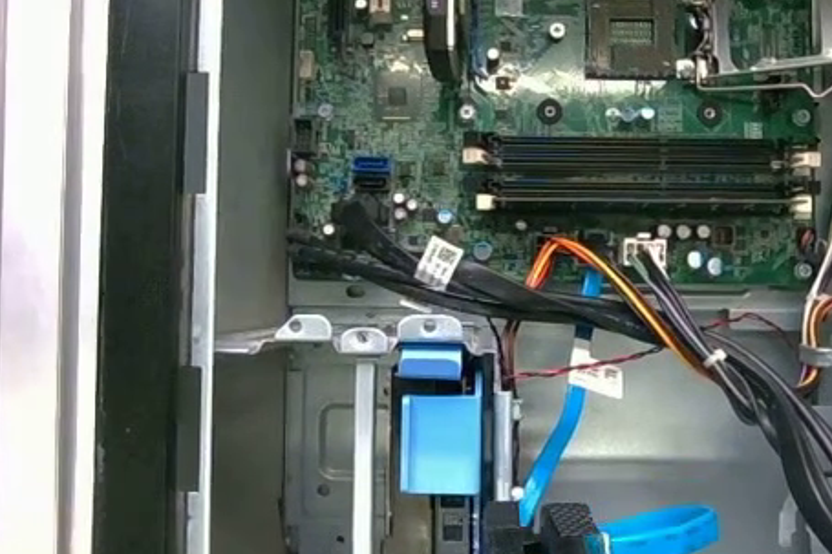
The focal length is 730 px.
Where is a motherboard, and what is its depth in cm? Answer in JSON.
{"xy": [600, 30], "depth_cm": 34.0}
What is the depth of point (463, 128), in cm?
33.9
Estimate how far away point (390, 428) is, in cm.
19.7
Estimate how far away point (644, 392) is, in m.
0.352
